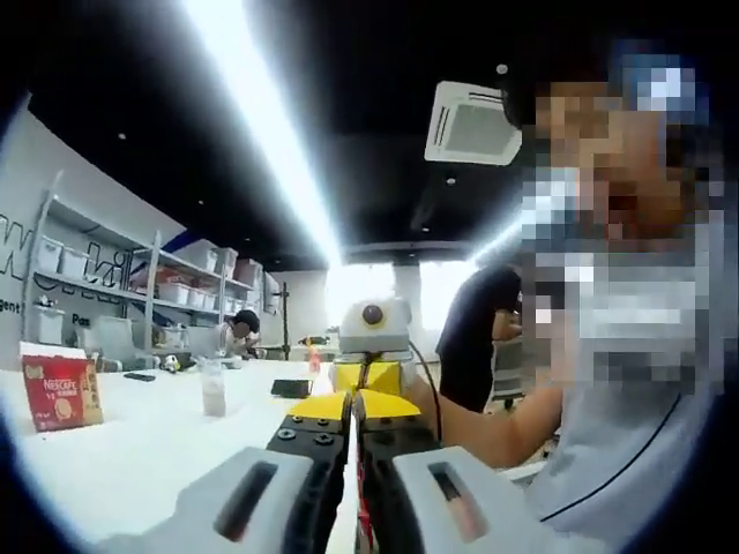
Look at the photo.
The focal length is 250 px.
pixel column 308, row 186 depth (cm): 276.5
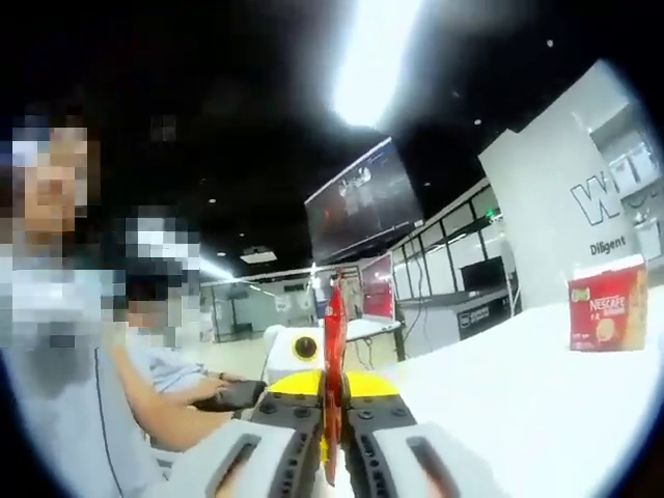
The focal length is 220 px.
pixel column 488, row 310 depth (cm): 200.1
